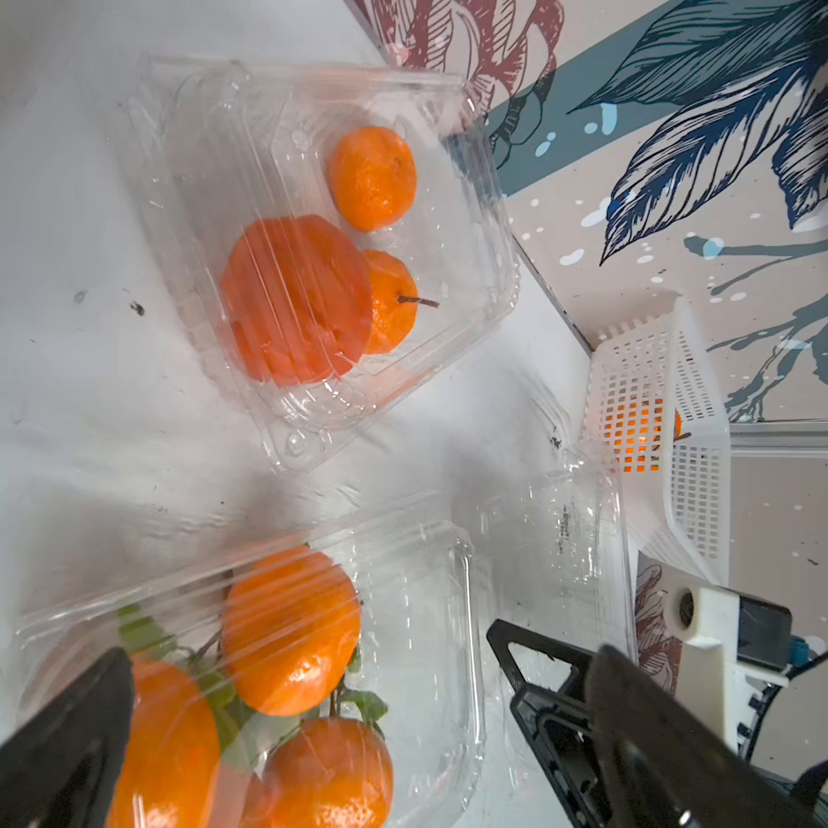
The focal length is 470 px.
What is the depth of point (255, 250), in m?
0.20
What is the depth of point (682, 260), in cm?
50.8
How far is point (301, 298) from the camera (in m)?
0.20
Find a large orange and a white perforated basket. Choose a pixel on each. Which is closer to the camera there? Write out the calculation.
Large orange: at (294, 286), depth ≈ 19.8 cm
White perforated basket: at (653, 381), depth ≈ 52.5 cm
Comparison: 19.8 < 52.5
Closer: large orange
